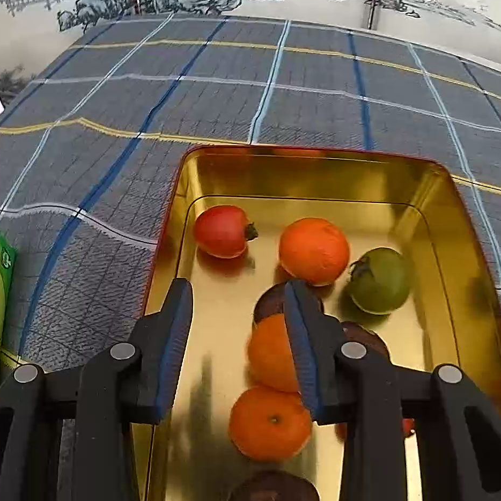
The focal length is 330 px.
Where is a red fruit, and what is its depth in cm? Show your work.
Pixel: (222, 230)
Edges: (192, 227), (248, 235)
Size in the image = sqrt((248 - 192)^2 + (235 - 227)^2) = 57 px
True size ≈ 3.3 cm
Depth = focal length * true size / size in the image = 330 * 3.3 / 57 = 19.1 cm
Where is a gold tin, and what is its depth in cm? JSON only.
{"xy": [316, 154], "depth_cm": 20.2}
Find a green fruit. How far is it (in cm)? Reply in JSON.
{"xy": [380, 279], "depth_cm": 16.2}
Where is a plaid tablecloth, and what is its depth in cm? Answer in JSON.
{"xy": [295, 96], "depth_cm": 32.9}
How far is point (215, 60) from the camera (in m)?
0.389
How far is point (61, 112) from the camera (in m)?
0.323
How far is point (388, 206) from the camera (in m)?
0.228
